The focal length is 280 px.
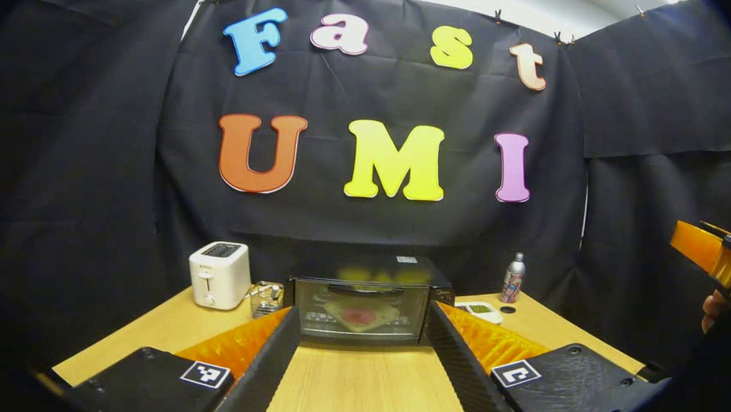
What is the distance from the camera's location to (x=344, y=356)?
469mm

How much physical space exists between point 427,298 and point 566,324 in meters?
0.444

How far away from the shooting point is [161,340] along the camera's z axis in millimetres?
378

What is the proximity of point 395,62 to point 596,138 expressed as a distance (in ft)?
2.784

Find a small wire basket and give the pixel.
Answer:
(266, 297)

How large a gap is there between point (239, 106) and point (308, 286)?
2.351 feet

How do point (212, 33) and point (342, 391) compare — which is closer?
point (342, 391)

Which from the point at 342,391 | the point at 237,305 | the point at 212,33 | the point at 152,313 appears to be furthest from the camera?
the point at 212,33

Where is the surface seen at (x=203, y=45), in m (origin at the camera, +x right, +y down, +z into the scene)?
(-0.610, -0.665, 0.720)

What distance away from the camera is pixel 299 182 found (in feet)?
2.736

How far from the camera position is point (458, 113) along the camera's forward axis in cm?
88.0

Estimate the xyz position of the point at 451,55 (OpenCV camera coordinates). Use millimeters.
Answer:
(332, -653, 871)

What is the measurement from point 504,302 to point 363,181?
60.7 cm

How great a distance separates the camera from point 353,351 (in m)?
0.490

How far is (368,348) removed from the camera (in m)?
0.507

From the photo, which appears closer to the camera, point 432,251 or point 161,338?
point 161,338

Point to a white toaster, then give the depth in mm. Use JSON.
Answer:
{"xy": [219, 275], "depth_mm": 548}

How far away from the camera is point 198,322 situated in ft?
1.609

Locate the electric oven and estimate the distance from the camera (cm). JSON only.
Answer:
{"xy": [362, 295], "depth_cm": 46.1}

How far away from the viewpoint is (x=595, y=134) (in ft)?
2.444
